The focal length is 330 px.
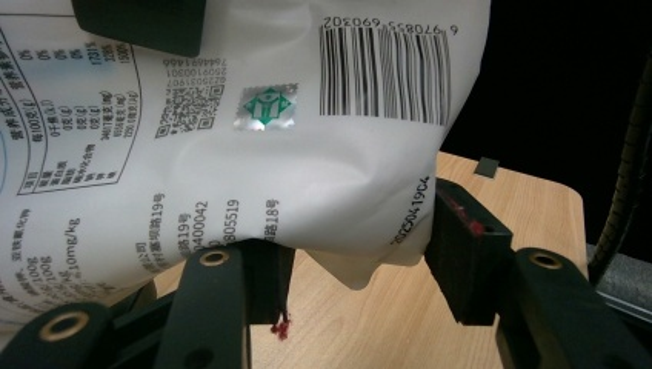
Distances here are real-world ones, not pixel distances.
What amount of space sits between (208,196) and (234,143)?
0.039 feet

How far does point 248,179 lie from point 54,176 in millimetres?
39

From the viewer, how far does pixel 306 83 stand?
7.0 centimetres

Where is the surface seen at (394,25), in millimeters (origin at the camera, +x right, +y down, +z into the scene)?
(14, -34, 71)

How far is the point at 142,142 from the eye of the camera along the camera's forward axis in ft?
0.23

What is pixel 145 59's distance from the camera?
0.229 ft

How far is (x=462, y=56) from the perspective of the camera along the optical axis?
0.07 m

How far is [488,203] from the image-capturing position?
12.40 inches

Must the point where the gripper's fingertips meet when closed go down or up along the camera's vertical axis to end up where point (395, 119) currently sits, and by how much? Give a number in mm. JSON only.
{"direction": "up", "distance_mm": 21}

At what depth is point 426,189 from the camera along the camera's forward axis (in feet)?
0.24

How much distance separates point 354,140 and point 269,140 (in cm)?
1.7

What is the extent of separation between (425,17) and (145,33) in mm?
58

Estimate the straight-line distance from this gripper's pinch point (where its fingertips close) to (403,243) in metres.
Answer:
0.04

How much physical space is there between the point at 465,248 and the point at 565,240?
0.873 ft

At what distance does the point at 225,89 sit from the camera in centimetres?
7.1

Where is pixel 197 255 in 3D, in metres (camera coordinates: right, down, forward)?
(-0.025, 0.014, 0.064)

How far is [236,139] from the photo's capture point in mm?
69

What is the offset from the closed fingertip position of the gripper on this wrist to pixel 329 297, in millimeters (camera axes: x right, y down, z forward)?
(-7, 66, 103)

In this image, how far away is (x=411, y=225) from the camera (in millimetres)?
76

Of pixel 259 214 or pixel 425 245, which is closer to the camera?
pixel 259 214

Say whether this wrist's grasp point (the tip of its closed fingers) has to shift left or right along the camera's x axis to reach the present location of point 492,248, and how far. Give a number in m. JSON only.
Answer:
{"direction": "right", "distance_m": 0.024}

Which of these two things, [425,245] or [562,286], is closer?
[562,286]

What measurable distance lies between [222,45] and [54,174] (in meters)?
0.04

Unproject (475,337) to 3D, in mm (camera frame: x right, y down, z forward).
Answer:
(88, 90, 196)
